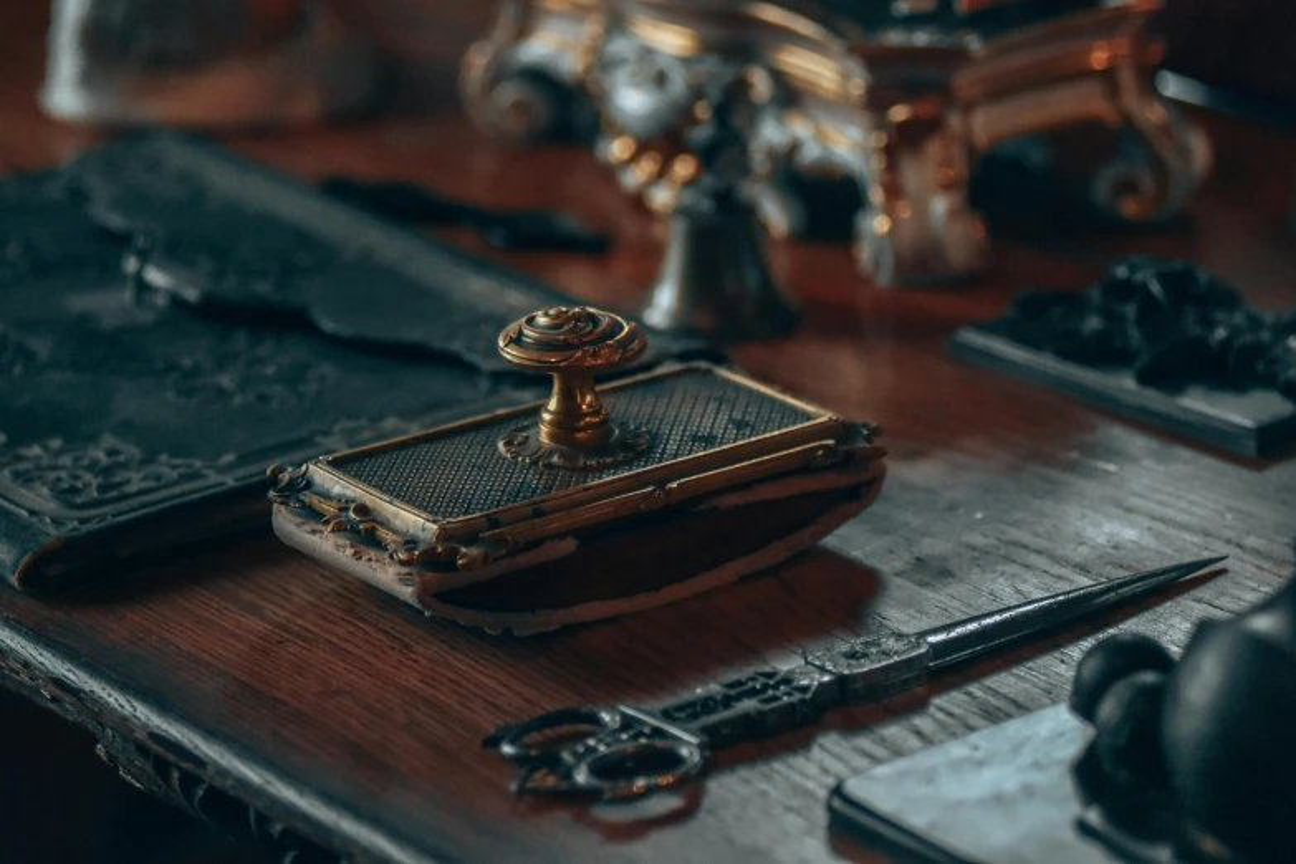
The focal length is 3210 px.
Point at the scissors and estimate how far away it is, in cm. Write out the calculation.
Location: (772, 700)
Edges: (513, 785), (1224, 556)
Span in pixels = sqrt((1224 - 513)^2 + (785 - 556)^2) = 747 px
Actual span ≈ 17.0 cm
Distance = focal length * actual span / span in pixels = 3210 * 17.0 / 747 = 73.1 cm
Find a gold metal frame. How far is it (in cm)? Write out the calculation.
Location: (570, 502)
Edges: (272, 497), (878, 447)
Span in pixels = sqrt((878 - 272)^2 + (497 - 447)^2) = 608 px
Actual span ≈ 14.6 cm
Distance = focal length * actual span / span in pixels = 3210 * 14.6 / 608 = 77.1 cm
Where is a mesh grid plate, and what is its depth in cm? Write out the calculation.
Location: (515, 482)
Edges: (336, 469), (816, 416)
Span in pixels = sqrt((816 - 336)^2 + (469 - 416)^2) = 483 px
Actual span ≈ 12.0 cm
Distance = focal length * actual span / span in pixels = 3210 * 12.0 / 483 = 79.8 cm
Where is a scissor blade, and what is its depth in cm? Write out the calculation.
Location: (1046, 614)
Edges: (934, 648), (1225, 555)
Span in pixels = sqrt((1225 - 934)^2 + (648 - 555)^2) = 305 px
Actual span ≈ 7.4 cm
Distance = focal length * actual span / span in pixels = 3210 * 7.4 / 305 = 77.9 cm
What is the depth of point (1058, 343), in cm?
96.1
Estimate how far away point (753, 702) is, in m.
0.735
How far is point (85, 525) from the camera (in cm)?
81.9
